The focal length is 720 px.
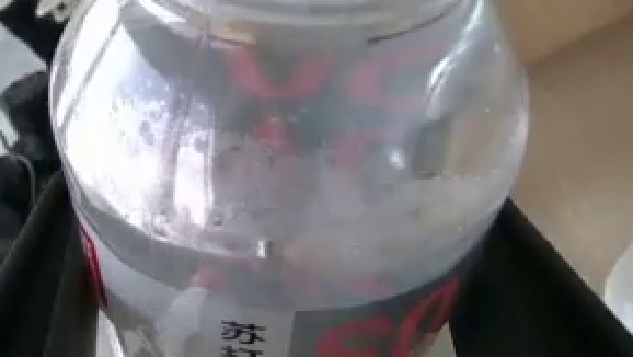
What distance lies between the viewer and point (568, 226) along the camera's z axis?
0.730 meters

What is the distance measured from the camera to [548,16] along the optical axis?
91.3 cm

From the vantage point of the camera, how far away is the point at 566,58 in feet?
3.090

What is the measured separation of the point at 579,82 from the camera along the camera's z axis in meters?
0.895

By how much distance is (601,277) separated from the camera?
661 millimetres

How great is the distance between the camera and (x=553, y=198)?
76.9 cm
